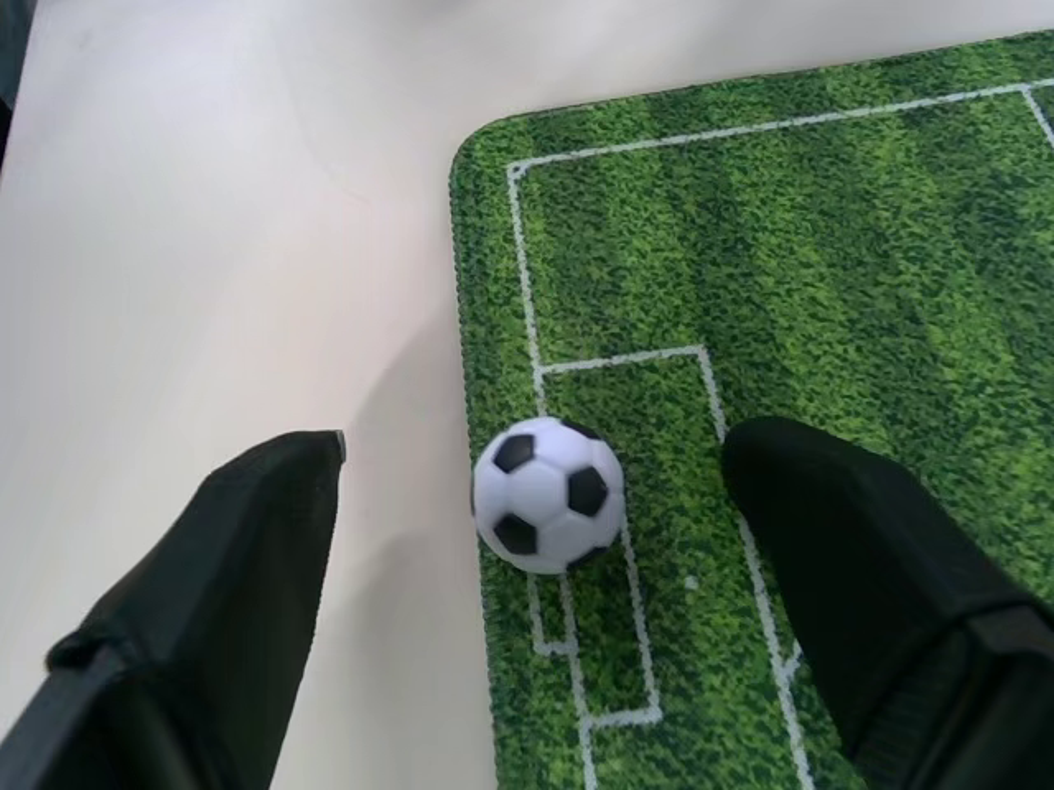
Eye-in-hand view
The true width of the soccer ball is 0.9 inches.
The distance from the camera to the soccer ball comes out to 3.6 inches.
